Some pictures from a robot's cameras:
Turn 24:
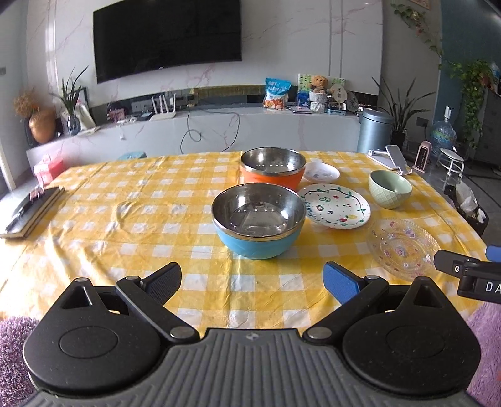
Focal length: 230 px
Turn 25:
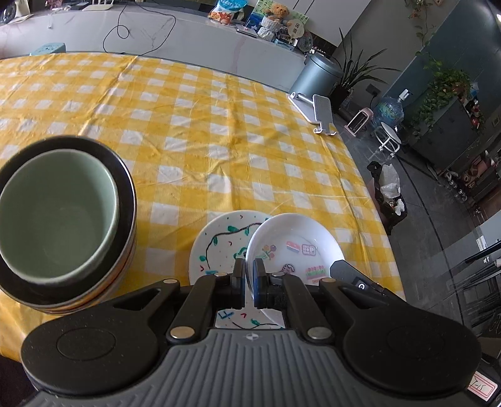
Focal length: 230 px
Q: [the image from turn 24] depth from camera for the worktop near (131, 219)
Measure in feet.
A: It's about 1.3 feet away.
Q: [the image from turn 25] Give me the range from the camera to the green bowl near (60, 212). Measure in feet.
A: Somewhere near 0.4 feet.
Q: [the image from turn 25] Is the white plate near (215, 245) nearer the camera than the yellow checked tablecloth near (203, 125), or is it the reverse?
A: That would be the white plate.
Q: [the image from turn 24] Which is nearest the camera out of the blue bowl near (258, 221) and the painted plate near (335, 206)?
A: The blue bowl.
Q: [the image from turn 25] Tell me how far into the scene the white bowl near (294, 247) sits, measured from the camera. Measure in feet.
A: Somewhere near 0.6 feet.
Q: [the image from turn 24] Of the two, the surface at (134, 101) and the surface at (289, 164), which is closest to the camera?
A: The surface at (289, 164), it seems.
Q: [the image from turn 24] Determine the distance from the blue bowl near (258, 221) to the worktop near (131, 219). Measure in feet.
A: 0.8 feet
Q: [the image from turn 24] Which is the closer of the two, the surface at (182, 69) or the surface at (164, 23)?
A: I'd say the surface at (164, 23).
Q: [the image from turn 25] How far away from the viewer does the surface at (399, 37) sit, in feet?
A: 4.2 feet, roughly.
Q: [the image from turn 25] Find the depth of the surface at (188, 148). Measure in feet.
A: Somewhere near 1.0 feet.
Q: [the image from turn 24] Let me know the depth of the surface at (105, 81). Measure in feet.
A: 4.5 feet.
